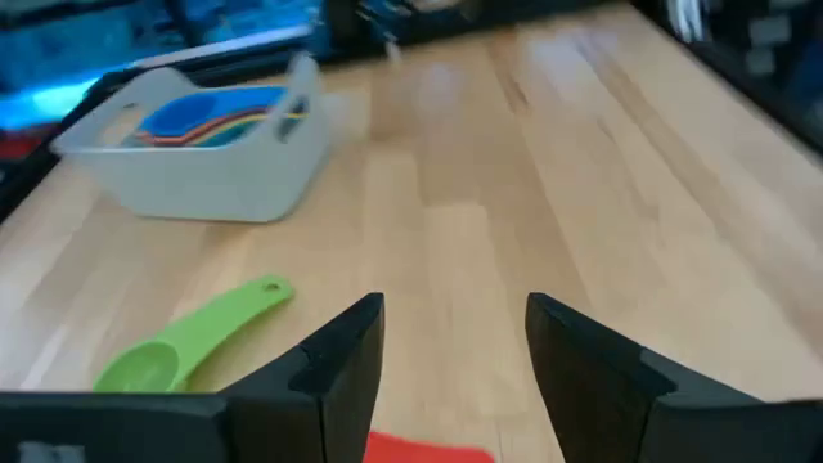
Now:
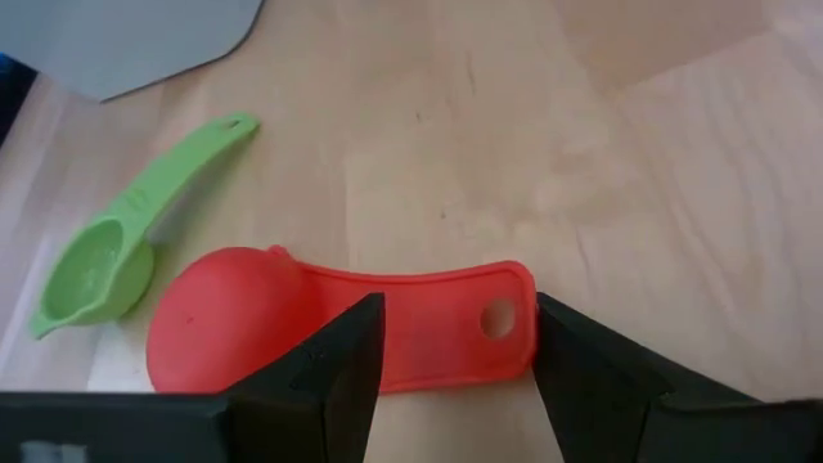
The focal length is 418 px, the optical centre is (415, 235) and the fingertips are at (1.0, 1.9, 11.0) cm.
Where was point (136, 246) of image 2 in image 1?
[190, 373]
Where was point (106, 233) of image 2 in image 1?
[162, 355]
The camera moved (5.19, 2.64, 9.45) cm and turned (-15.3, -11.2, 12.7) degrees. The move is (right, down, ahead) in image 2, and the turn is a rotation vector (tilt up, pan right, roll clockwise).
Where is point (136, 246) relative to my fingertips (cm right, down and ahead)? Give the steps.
In image 1: (190, 373)
Lens distortion: small
Corrected for the turn = (190, 373) rotated by (15.3, 11.2, -12.7) degrees = (315, 283)
Disparity in x = 315 - 136 = 179 px
Pixels from centre = 315 - 415 = -100 px
Depth = (focal length * move right - pixels from centre * move ahead) / disparity = (418 * 5.19 - (-100) * 9.45) / 179 = (2169.42 - (-945)) / 179 = 3114.42 / 179 = 17.4 cm
Right of the camera = (x - centre x) * depth / focal length = (136 - 415) * 17.4 / 418 = -11.6 cm
Down from the camera = (y - centre y) * depth / focal length = (246 - 235) * 17.4 / 418 = 0.5 cm
From the fingertips = (right, down, depth) - fingertips = (-11.6, 0.5, 17.4) - (1.0, 1.9, 11.0) = (-12.6, -1.4, 6.4) cm
Between the fingers? no
